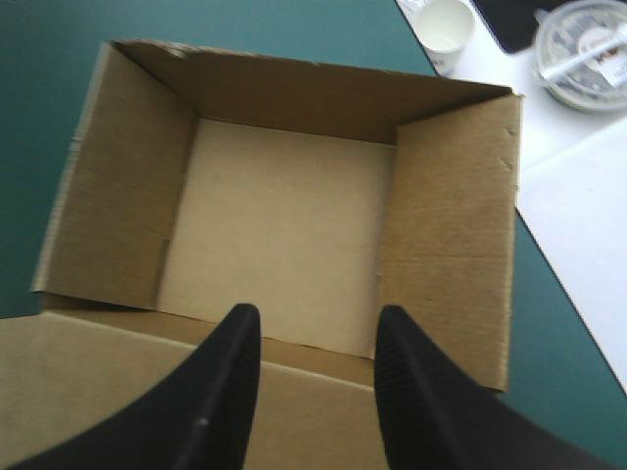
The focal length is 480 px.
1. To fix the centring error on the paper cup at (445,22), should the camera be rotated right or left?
right
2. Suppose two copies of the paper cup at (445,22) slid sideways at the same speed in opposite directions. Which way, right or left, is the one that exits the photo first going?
right
